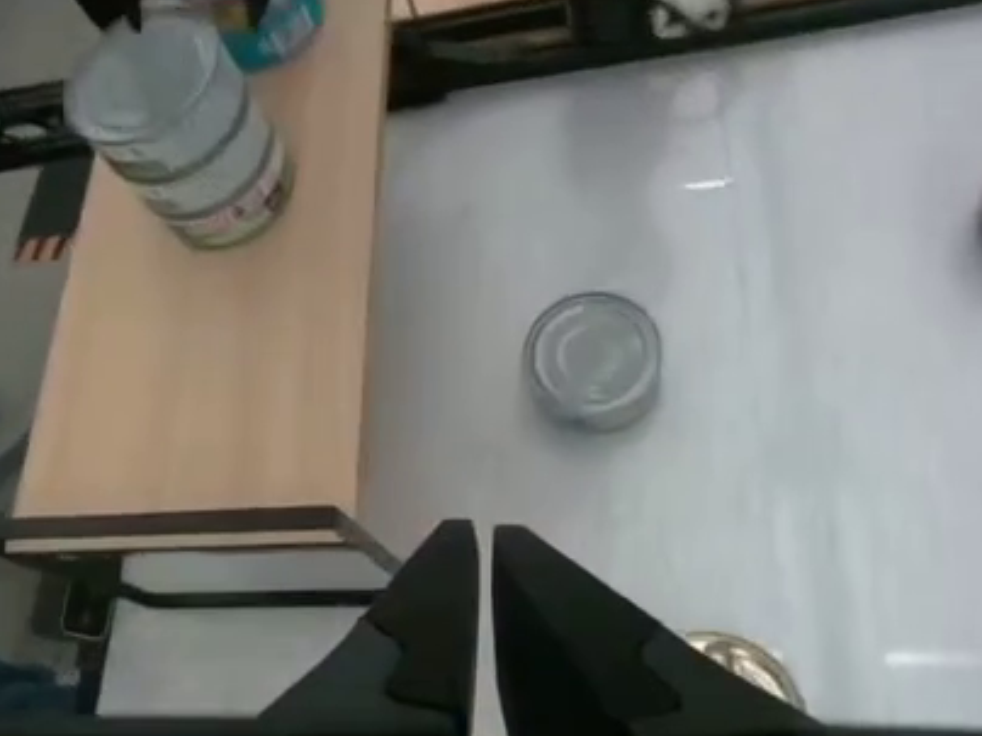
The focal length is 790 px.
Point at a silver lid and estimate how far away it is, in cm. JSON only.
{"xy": [594, 341], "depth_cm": 49.5}
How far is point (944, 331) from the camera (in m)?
0.472
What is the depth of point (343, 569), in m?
0.518
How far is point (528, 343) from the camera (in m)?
0.506
